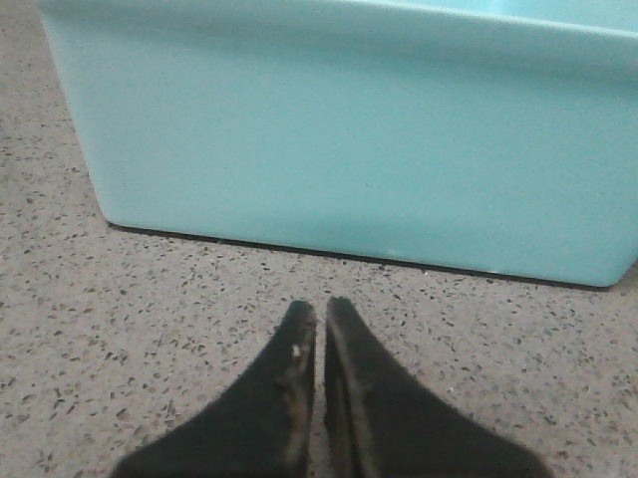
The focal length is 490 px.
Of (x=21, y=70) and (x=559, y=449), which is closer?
(x=559, y=449)

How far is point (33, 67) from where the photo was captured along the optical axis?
13.62 inches

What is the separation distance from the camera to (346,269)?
0.202m

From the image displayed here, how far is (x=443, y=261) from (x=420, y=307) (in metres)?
0.023

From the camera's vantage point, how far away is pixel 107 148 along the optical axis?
0.588ft

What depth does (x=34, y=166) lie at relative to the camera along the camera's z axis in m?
0.243

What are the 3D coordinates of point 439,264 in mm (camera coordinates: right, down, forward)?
(49, 18, 202)

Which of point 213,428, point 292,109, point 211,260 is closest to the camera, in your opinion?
point 213,428

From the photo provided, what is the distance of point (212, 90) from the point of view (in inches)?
6.30

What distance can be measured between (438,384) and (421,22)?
0.112 meters

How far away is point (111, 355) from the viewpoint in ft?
0.521

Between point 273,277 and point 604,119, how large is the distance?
0.126 metres

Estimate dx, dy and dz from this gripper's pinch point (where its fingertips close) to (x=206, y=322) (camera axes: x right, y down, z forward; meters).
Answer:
(-0.039, 0.003, 0.057)

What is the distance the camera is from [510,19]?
138mm

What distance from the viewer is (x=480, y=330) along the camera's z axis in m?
0.182

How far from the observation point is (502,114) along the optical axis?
6.15 inches

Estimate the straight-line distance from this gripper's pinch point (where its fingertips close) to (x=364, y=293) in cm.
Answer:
7.8

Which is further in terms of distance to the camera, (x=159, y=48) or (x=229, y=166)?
(x=229, y=166)

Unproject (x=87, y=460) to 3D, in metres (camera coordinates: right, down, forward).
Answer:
(-0.062, 0.064, 0.131)

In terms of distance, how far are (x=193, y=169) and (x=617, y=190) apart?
149 mm

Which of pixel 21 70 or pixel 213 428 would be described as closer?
pixel 213 428

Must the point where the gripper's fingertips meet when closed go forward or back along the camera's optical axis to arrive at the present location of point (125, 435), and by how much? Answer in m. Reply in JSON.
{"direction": "forward", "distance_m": 0.022}

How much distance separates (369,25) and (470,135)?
4.9 centimetres

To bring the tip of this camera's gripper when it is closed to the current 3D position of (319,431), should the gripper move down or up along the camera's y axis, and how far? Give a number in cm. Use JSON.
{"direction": "down", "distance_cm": 2.9}

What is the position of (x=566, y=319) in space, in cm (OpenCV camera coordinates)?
(9.5, 3.8, 19.1)

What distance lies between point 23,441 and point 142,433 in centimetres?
3.1

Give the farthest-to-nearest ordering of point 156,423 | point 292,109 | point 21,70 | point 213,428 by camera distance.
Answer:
point 21,70 > point 292,109 > point 156,423 > point 213,428
